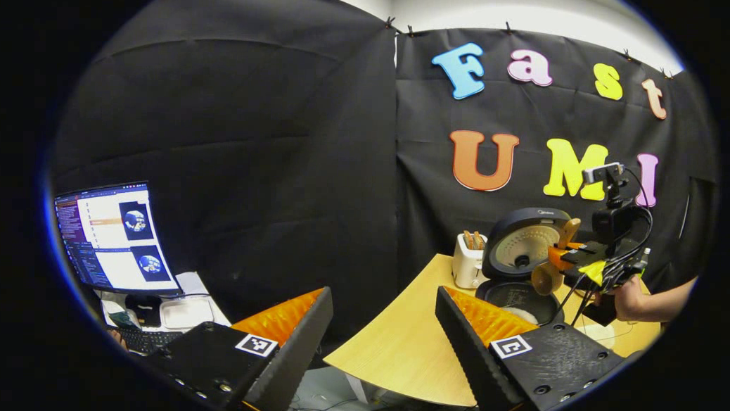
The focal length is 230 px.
> Find the distance between the rice cooker at column 517, row 295 and the camera. No need to be exact.
45 centimetres.
> Find the distance between the white chopstick holder at column 468, row 265 and the camera. No need to be exact.
66 centimetres.
> Find the distance between the spot at pixel column 507, row 51 and the camera. No need to be exact.
65 centimetres.
> Find the distance between the wooden table at column 401, row 348 and the camera. No need to be exact.
43 centimetres.
